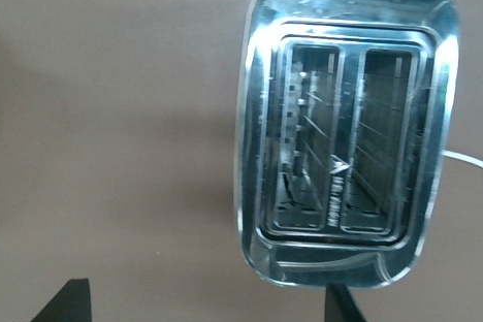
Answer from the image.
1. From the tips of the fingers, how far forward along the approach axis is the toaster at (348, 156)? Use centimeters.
14.2 centimeters
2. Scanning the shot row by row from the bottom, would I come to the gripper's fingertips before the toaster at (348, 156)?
Yes
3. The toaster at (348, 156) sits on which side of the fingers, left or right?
Right
